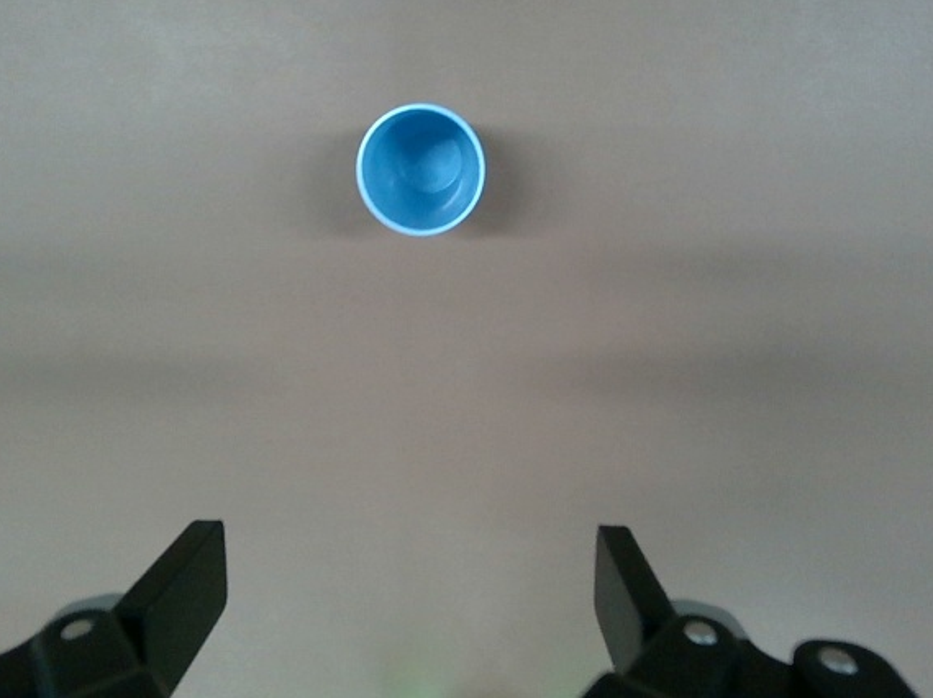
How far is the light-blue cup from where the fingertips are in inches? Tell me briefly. 14 inches away.
